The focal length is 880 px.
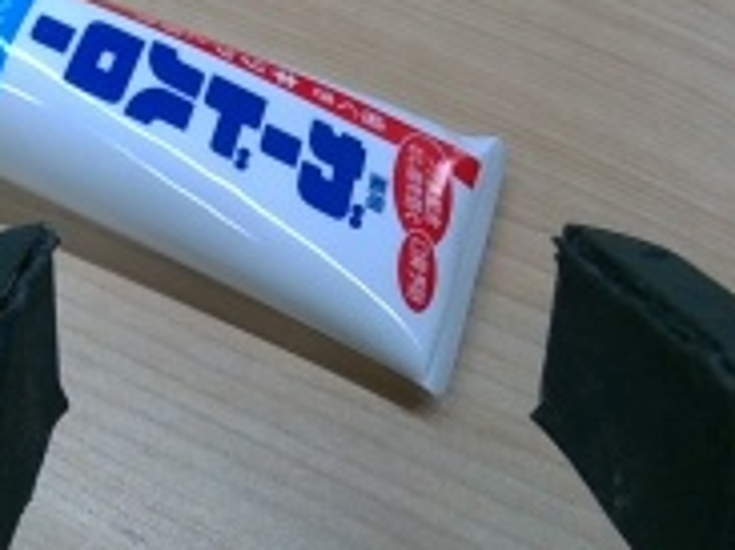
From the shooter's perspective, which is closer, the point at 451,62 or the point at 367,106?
the point at 367,106

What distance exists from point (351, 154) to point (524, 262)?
44 mm

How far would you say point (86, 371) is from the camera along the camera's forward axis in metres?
0.158

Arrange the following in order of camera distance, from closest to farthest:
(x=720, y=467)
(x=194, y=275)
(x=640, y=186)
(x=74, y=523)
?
(x=720, y=467) → (x=74, y=523) → (x=194, y=275) → (x=640, y=186)

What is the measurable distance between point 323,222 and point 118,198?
0.038 meters

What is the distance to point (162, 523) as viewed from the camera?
14.7 centimetres

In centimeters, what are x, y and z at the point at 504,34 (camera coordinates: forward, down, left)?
(22.2, -6.0, -3.3)

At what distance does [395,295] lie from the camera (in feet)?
0.523

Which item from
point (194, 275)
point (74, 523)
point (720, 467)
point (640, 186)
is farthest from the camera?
point (640, 186)

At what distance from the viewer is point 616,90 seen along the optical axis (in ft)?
0.711

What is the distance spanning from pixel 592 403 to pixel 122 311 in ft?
0.327

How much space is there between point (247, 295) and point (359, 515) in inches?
1.74

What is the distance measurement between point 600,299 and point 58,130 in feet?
0.344

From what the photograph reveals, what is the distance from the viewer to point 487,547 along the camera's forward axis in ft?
0.505

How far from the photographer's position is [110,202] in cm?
15.8

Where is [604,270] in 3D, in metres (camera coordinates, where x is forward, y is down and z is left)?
(0.093, -0.001, -0.023)

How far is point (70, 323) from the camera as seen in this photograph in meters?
0.163

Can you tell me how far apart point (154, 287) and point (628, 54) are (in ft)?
0.432

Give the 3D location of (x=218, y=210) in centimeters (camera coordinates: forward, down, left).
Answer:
(15.6, -1.2, 2.7)

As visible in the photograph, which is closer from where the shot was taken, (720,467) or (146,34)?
(720,467)

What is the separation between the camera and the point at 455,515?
0.156 metres

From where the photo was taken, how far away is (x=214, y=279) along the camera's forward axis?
16.6 centimetres

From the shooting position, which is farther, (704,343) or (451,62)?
(451,62)
